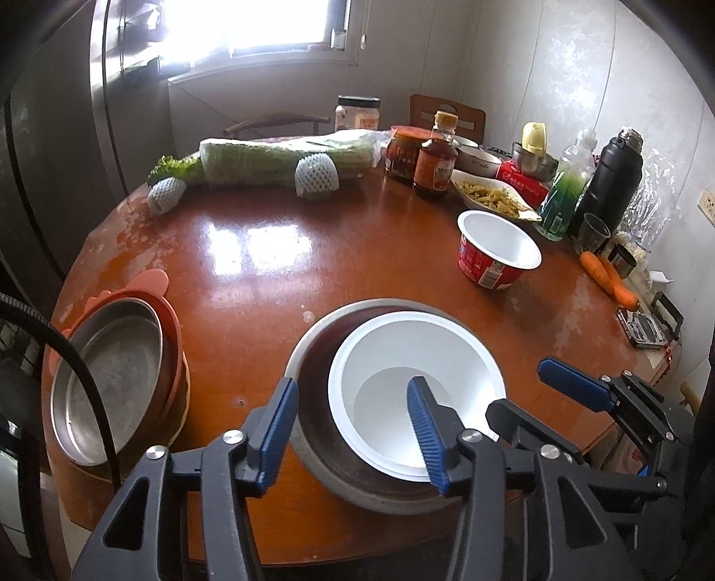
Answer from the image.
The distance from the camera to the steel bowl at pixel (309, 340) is 0.174 metres.
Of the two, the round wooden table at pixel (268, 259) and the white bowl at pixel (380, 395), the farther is the round wooden table.
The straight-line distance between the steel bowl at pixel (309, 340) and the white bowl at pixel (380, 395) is 0.059 metres.
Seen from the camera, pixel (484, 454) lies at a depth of 0.067 metres.
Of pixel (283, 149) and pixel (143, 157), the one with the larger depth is pixel (143, 157).
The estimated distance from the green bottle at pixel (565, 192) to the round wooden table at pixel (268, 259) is 0.481 metres.
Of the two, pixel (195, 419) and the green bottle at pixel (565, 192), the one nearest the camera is pixel (195, 419).
